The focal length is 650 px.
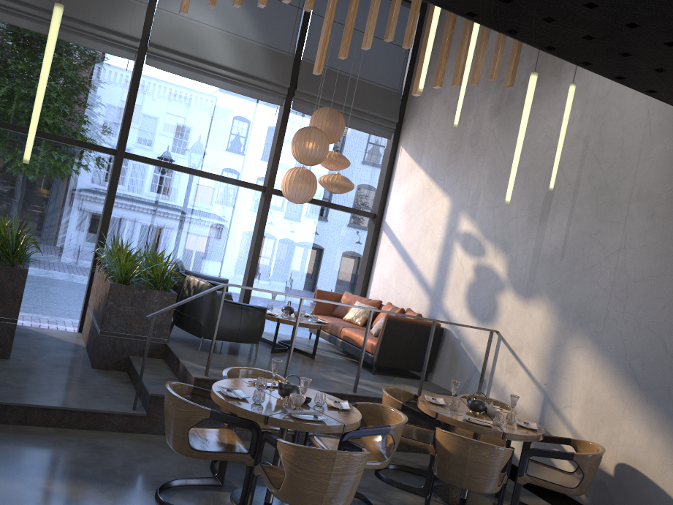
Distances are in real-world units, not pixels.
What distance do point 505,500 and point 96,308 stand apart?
189 inches

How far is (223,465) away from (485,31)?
529cm

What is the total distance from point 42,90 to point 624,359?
4997mm

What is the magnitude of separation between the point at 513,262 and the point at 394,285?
2.46 m

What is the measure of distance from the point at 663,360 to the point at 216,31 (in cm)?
668

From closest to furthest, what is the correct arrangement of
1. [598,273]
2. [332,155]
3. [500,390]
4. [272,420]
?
[272,420]
[598,273]
[500,390]
[332,155]

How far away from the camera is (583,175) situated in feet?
21.1

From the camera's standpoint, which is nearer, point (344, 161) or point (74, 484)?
point (74, 484)

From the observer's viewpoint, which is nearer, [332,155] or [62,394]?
[62,394]

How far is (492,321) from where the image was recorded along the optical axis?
7.24 meters

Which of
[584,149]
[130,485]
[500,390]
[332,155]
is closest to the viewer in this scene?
[130,485]

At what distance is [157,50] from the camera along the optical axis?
8.37m

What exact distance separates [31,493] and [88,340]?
3.55 metres

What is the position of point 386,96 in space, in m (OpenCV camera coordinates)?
(0.77, -2.37, 9.83)

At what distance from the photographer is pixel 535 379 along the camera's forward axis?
651 cm

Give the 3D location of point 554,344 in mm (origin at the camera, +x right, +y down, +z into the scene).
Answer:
(2135, 903, 6368)

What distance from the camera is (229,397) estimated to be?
14.4 ft

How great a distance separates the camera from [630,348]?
558 centimetres

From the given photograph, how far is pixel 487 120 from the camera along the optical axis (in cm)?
804

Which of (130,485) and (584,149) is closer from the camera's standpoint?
(130,485)

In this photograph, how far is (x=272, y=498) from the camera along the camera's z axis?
4.65 m

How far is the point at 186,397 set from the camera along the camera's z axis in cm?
568

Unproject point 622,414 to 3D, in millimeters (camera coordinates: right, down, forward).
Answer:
(2432, 1381, 5537)
